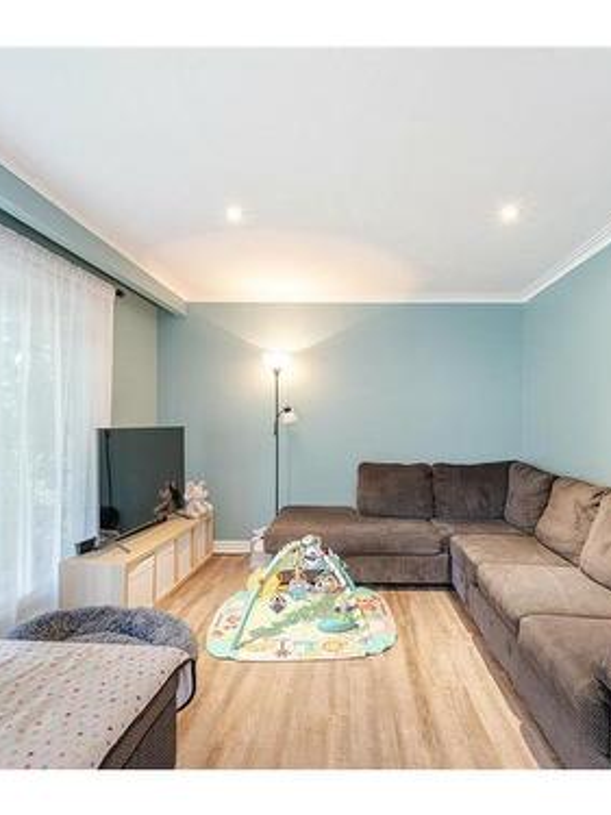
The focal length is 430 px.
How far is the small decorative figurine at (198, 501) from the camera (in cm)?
400.8
